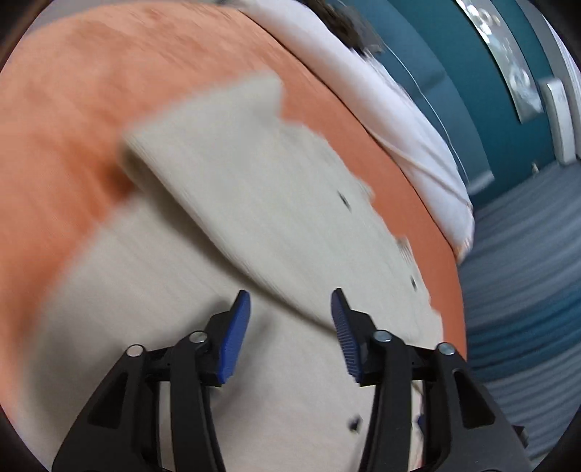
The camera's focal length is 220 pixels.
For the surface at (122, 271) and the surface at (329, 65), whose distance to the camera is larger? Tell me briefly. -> It would be the surface at (329, 65).
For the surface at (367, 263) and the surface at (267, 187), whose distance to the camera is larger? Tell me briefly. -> It would be the surface at (367, 263).
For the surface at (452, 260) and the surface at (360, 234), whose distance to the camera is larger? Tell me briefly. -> It would be the surface at (452, 260).
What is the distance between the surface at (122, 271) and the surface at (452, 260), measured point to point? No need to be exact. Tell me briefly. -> Approximately 137 centimeters.
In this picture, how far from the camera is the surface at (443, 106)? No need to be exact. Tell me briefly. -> Depth: 109 centimeters.
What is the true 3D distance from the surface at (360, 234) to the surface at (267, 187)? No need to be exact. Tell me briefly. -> Around 15 centimeters, point to point.
